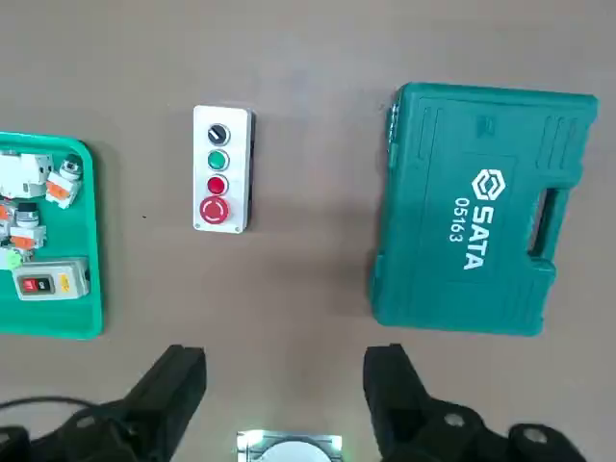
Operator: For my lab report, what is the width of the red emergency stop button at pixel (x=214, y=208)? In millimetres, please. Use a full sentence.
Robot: The span of the red emergency stop button at pixel (x=214, y=208) from edge to edge is 39 millimetres.
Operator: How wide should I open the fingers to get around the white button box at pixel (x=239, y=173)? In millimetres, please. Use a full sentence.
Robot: The white button box at pixel (x=239, y=173) measures 79 millimetres across.
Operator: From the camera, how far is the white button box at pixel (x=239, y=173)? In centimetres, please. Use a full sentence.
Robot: The depth of the white button box at pixel (x=239, y=173) is 50.6 centimetres.
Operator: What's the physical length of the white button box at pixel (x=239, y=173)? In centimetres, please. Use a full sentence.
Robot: Lengthwise, the white button box at pixel (x=239, y=173) comes in at around 16.7 centimetres.
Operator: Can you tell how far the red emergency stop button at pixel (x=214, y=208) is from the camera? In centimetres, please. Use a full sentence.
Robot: From where the picture was taken, the red emergency stop button at pixel (x=214, y=208) is about 50.8 centimetres away.
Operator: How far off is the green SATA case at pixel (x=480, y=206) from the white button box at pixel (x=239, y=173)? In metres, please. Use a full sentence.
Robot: Taking depth into account, the white button box at pixel (x=239, y=173) and the green SATA case at pixel (x=480, y=206) are 0.331 metres apart.
